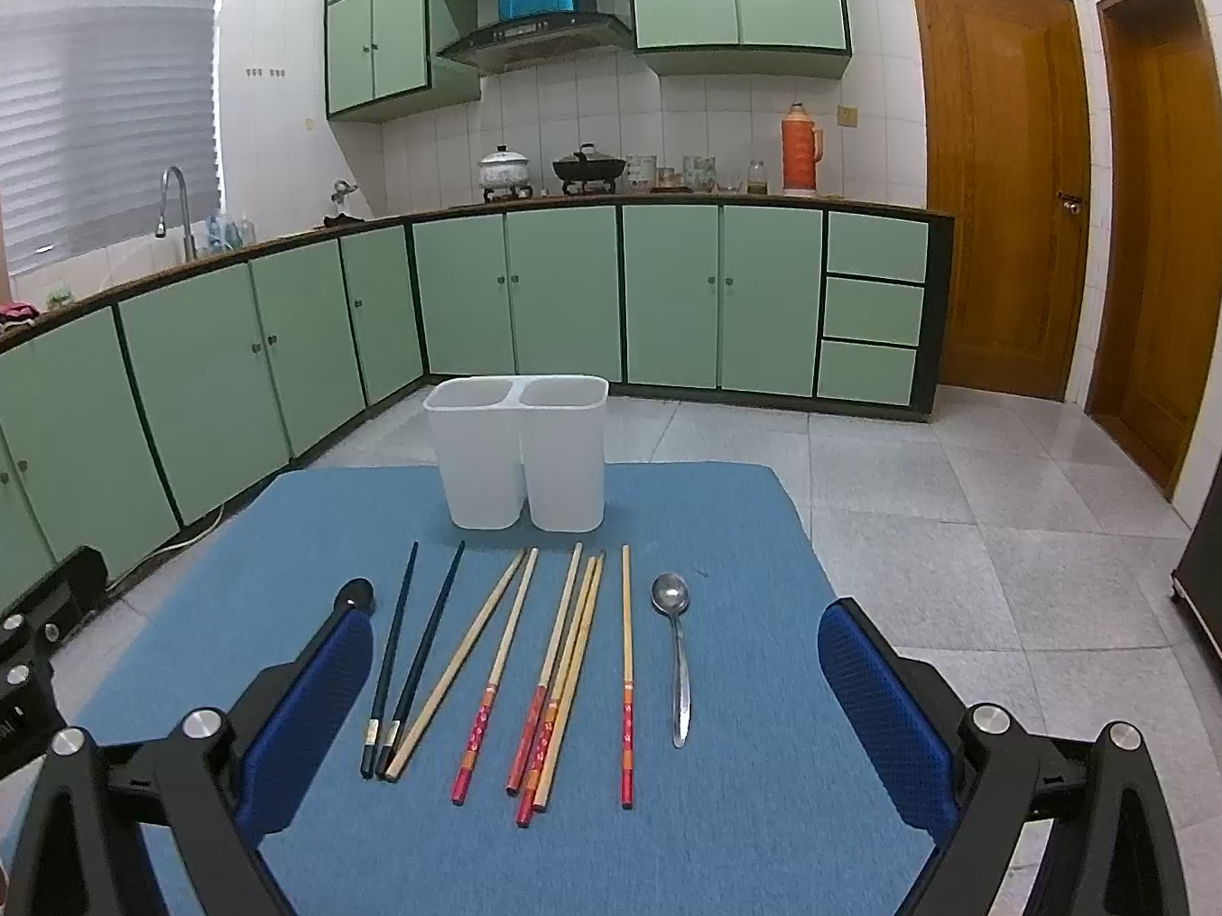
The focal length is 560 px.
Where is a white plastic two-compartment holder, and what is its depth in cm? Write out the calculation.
Location: (512, 439)
Opposite edges: (436, 453), (603, 453)
Apparent span = 603 - 436 = 167 px
Actual span ≈ 14.3 cm
Distance = focal length × actual span / apparent span = 560 × 14.3 / 167 = 48.0 cm
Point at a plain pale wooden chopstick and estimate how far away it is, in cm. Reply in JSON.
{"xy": [471, 635], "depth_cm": 36.6}
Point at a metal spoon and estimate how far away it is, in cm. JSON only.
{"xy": [667, 595], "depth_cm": 39.3}
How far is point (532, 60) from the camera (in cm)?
212.4
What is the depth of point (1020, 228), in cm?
180.5
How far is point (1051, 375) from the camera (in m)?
2.010
